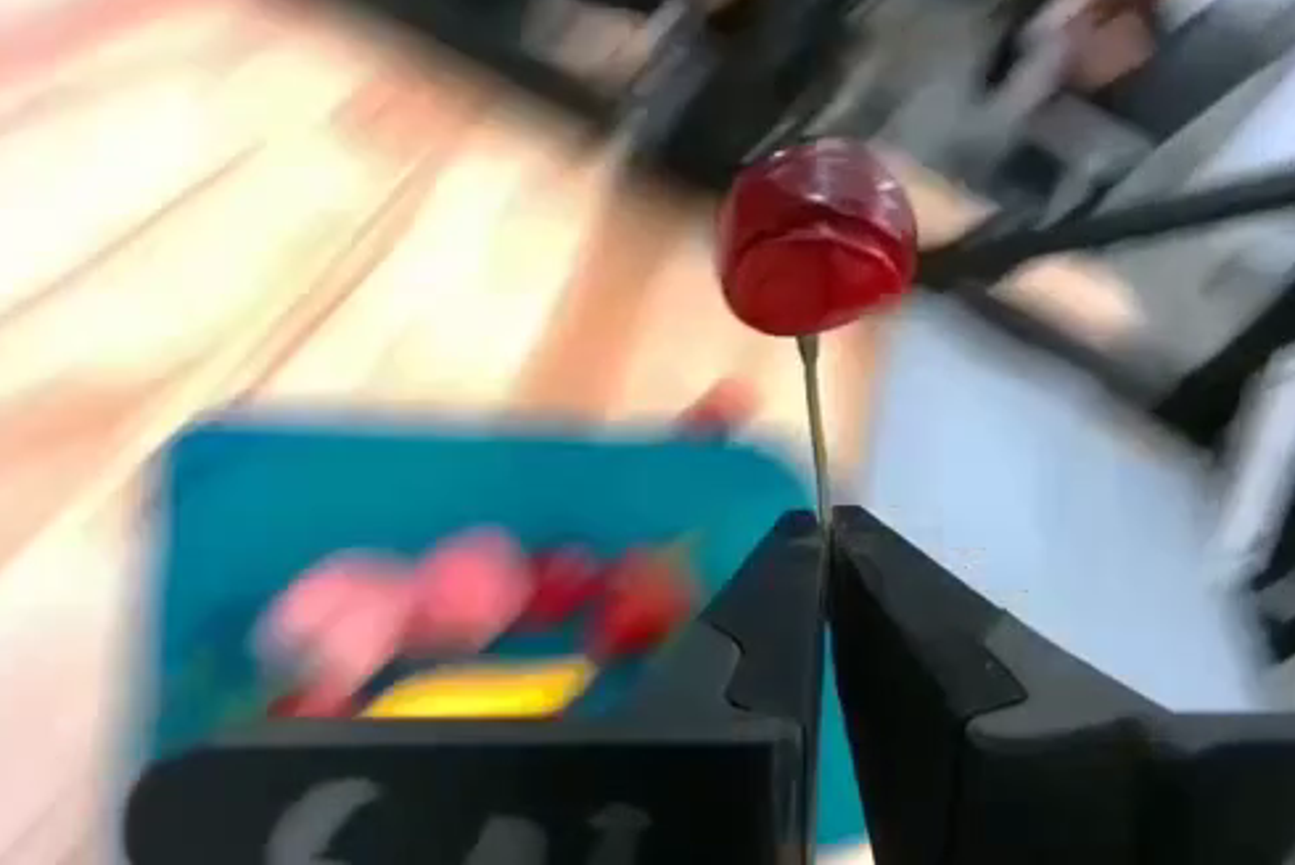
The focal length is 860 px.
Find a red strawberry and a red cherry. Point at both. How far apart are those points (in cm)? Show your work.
Red strawberry: at (564, 570), depth ≈ 27.0 cm
Red cherry: at (817, 231), depth ≈ 9.2 cm
Offset in the image plane ≈ 9.6 cm
Depth offset = 27.0 - 9.2 = 17.8 cm
Straight-line distance = √(offset in the image plane² + depth offset²) = √(9.6² + 17.8²) = 20.2 cm
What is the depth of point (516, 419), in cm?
33.1
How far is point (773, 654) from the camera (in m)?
0.067
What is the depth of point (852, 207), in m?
0.092
